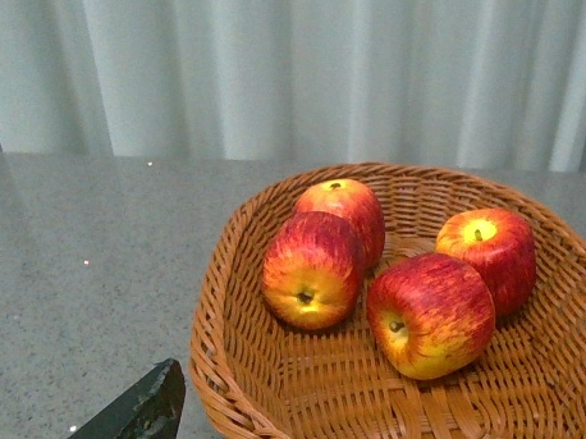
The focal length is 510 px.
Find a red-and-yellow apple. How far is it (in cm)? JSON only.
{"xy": [314, 257], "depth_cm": 30.1}
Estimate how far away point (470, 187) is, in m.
0.42
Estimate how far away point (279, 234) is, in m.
0.32
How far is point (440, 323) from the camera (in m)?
0.26
